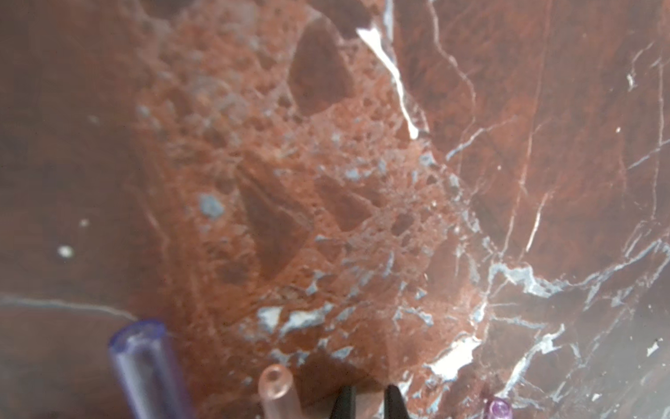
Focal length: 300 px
Estimate how far from the lens the spot at pixel (x=193, y=408) is. (in metres) Digits only.
0.079
Estimate how far from the lens the spot at pixel (x=597, y=34) is. (in metres) Digits only.
0.090
Estimate how far from the lens the spot at pixel (x=154, y=254) is. (in metres) Digits only.
0.069
Estimate how far from the lens the spot at pixel (x=559, y=366) is. (in metres) Digits only.
0.127
Estimate how far from the lens the spot at pixel (x=604, y=341) is. (in metres) Digits only.
0.135
Estimate how far from the lens the spot at pixel (x=590, y=331) is. (in metres) Digits only.
0.129
The spot at pixel (x=559, y=366) to the spot at pixel (x=154, y=254), how far? (in metres) Digits only.
0.168
Find the distance between the spot at pixel (x=508, y=127) and the camera. (in metres) Digits only.
0.088
